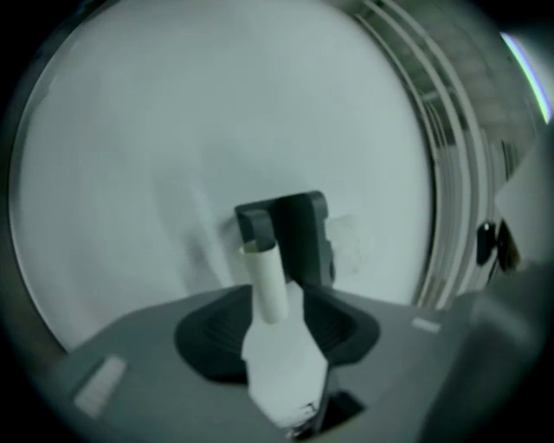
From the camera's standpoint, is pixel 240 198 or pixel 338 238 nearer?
pixel 338 238

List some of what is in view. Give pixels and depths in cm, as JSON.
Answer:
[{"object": "holder", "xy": [299, 228], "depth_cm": 17.6}, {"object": "old roll", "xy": [266, 282], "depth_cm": 12.6}]

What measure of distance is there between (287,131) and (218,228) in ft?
0.690

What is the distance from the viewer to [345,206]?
0.957ft

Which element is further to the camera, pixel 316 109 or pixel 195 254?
pixel 316 109

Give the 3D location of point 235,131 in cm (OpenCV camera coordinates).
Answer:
(-6.9, -14.3, 18.0)

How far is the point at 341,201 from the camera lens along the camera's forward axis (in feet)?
0.932

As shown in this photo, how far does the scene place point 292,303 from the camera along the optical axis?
0.855 feet

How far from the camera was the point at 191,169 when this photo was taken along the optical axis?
6.35 inches

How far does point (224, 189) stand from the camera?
0.604 ft

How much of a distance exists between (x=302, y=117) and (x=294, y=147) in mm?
79

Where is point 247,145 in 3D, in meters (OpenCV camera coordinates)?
(-0.050, -0.122, 0.190)

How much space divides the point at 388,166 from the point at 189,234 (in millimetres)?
608

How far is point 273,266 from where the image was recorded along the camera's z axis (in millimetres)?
126

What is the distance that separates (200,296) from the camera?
0.063 m

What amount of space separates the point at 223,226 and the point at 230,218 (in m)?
0.016

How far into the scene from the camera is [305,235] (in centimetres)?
16.4
